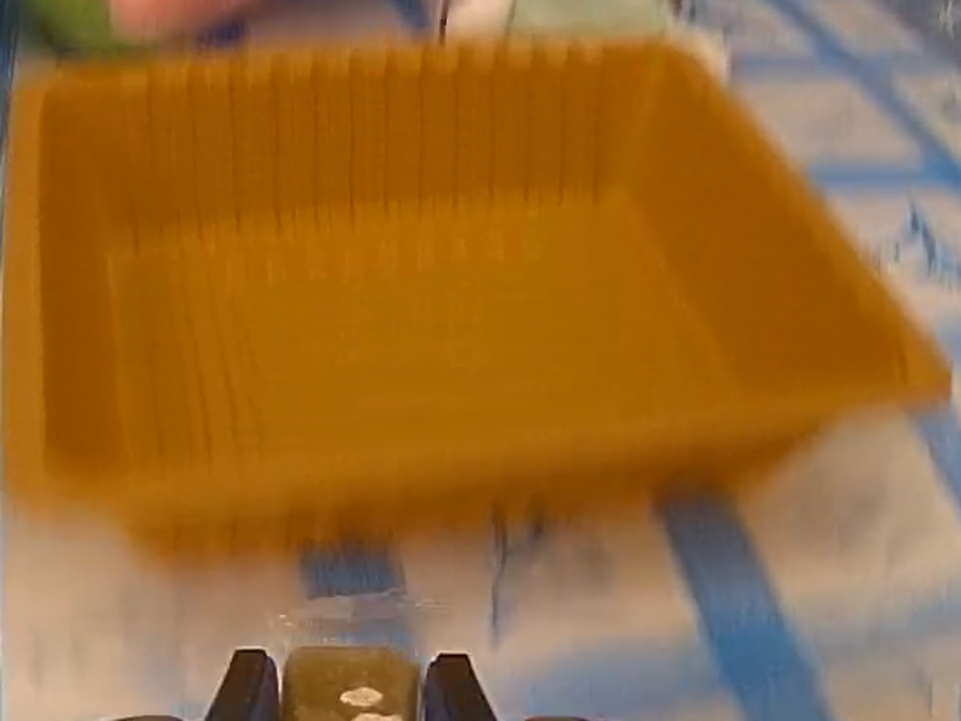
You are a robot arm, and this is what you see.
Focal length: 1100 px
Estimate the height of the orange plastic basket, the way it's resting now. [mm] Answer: 69
